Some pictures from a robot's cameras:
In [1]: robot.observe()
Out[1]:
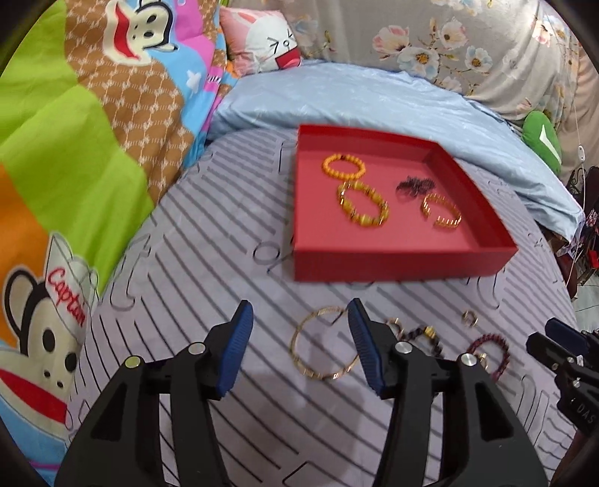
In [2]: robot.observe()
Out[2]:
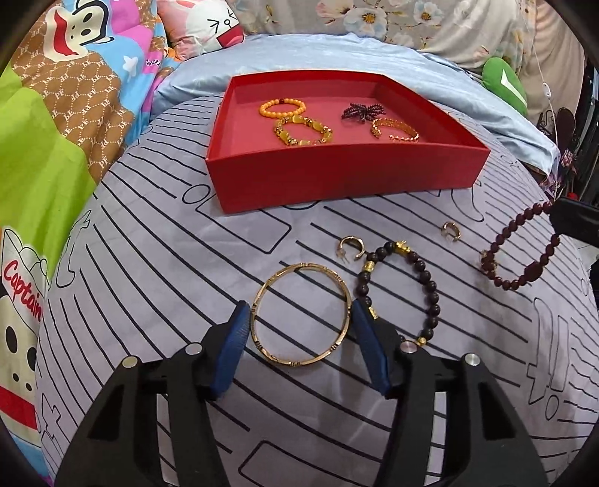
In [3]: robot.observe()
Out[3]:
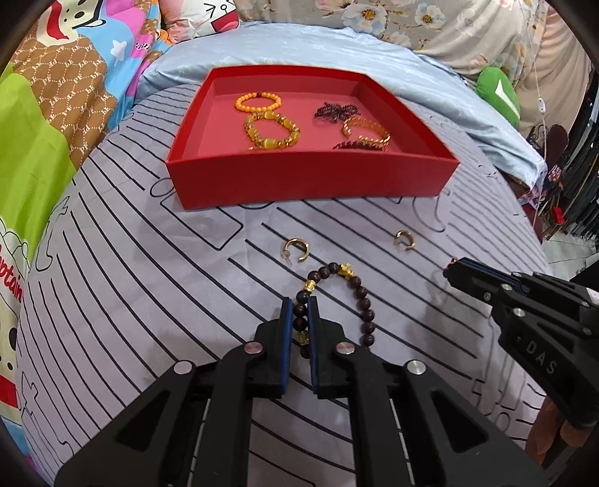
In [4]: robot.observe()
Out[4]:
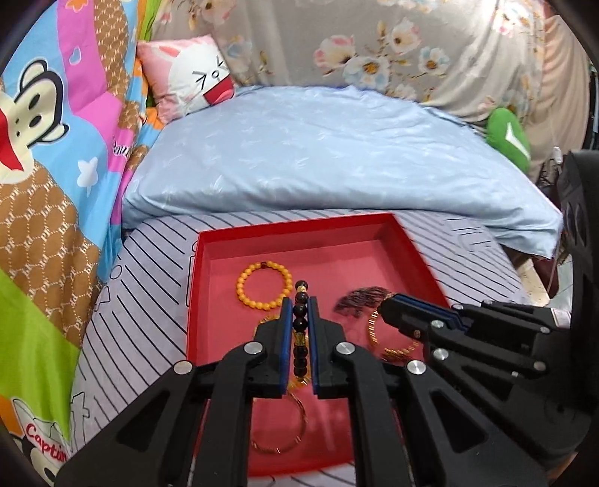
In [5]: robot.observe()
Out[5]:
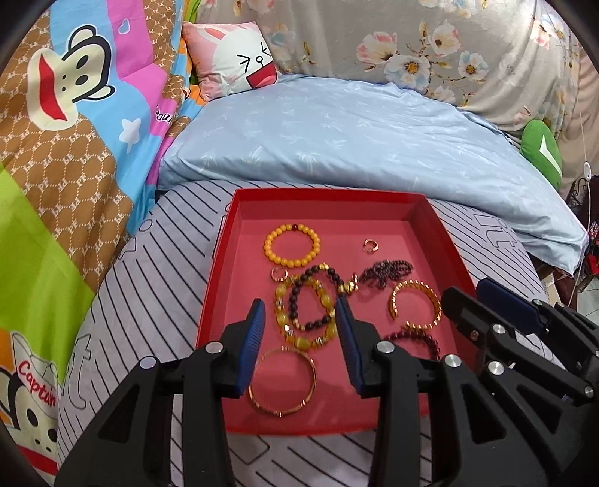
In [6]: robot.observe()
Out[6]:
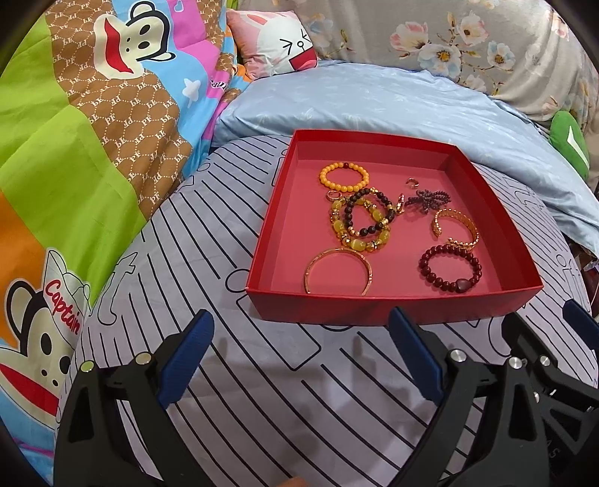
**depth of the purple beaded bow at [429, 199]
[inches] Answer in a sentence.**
The estimated depth of the purple beaded bow at [429, 199] from the camera is 9.3 in.

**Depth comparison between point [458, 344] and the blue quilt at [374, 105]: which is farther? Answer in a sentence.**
Of point [458, 344] and the blue quilt at [374, 105], the more remote from the camera is the blue quilt at [374, 105].

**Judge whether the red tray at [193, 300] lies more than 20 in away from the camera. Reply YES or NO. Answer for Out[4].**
NO

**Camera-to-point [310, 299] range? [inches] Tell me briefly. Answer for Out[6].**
The z-distance from the camera to point [310, 299] is 5.3 in.

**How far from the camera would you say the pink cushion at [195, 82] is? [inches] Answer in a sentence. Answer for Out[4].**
Seen from the camera, the pink cushion at [195, 82] lies at a depth of 22.7 in.

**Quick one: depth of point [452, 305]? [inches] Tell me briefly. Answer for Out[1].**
The camera is separated from point [452, 305] by 7.3 in.

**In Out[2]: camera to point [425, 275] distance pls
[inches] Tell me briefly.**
The scene depth at point [425, 275] is 5.3 in.

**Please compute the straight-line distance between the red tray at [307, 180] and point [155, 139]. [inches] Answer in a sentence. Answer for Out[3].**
The estimated distance from point [155, 139] to the red tray at [307, 180] is 8.0 in.

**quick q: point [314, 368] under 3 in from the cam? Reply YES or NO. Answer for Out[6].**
NO

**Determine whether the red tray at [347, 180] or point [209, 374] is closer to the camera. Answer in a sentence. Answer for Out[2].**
Of the red tray at [347, 180] and point [209, 374], the shallower in depth is point [209, 374].

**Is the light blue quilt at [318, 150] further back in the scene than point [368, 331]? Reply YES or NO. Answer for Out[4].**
YES

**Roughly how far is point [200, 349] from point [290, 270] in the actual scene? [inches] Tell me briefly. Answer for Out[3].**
The estimated distance from point [290, 270] to point [200, 349] is 3.1 in.

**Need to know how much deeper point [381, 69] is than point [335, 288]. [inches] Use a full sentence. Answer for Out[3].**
The depth of point [381, 69] minus the depth of point [335, 288] comes out to 9.7 in.

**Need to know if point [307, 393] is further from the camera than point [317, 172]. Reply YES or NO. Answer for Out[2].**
NO

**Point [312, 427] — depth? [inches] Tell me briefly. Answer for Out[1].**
The scene depth at point [312, 427] is 4.9 in.

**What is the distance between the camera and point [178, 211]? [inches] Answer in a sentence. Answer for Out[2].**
From where the picture was taken, point [178, 211] is about 6.7 in away.

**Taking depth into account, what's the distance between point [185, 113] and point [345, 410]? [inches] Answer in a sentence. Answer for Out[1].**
The segment joining point [185, 113] and point [345, 410] has a length of 18.4 in.

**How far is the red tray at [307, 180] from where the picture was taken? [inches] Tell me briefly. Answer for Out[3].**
The depth of the red tray at [307, 180] is 6.4 in.

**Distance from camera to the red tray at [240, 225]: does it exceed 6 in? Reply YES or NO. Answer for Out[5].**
YES

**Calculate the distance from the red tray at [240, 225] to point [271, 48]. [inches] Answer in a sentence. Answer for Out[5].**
Measured point to point, the red tray at [240, 225] and point [271, 48] are 38.1 in apart.

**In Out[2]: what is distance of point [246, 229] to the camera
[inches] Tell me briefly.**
The depth of point [246, 229] is 6.3 in.

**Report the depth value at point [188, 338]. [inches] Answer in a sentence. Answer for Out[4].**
As far as I can tell, point [188, 338] is 6.4 in from the camera.

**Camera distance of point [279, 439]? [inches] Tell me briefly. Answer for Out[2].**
The scene depth at point [279, 439] is 3.3 in.

